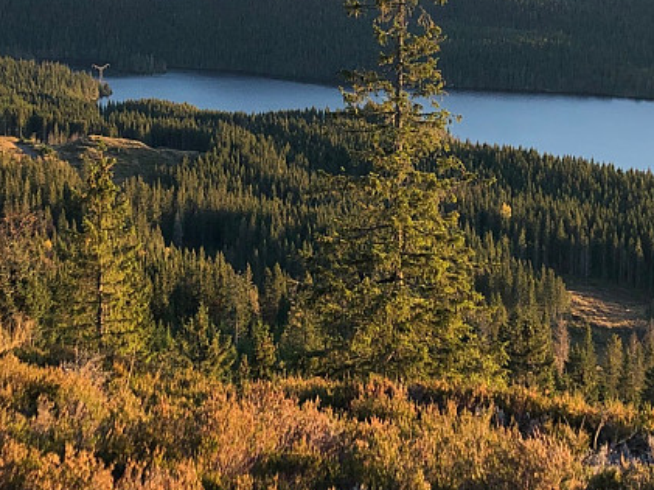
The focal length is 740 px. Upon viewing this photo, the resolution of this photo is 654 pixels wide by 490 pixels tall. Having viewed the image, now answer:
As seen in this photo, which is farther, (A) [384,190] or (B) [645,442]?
(A) [384,190]

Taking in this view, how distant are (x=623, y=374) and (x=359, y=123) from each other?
1979 inches

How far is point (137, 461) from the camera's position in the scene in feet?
23.3

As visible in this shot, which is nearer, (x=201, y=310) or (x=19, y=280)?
(x=19, y=280)

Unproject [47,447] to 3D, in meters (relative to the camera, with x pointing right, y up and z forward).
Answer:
(-2.60, -1.81, 7.21)

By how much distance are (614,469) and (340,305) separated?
43.1 ft

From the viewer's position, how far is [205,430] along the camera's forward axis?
8.02 m

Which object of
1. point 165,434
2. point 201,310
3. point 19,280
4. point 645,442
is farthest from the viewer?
point 201,310

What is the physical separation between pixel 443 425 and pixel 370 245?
12.0 m

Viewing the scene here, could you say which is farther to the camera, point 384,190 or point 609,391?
point 609,391

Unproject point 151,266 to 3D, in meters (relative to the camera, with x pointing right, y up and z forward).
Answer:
(-17.79, -1.81, 75.61)

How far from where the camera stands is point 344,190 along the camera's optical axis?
67.1 ft

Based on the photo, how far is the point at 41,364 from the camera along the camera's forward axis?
11.4m

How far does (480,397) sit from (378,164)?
10.0 metres

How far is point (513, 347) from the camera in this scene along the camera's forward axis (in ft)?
171

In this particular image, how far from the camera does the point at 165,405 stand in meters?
9.01

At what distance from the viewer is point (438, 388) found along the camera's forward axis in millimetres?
11748

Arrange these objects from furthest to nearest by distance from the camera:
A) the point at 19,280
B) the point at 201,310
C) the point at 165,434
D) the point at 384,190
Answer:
the point at 201,310
the point at 19,280
the point at 384,190
the point at 165,434

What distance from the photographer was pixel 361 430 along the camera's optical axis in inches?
349

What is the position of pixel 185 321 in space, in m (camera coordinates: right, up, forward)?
(-13.07, -6.52, 69.79)

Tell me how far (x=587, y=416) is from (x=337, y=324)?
11041 millimetres

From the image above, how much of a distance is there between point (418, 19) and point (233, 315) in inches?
2285

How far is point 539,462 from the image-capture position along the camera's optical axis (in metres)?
7.77
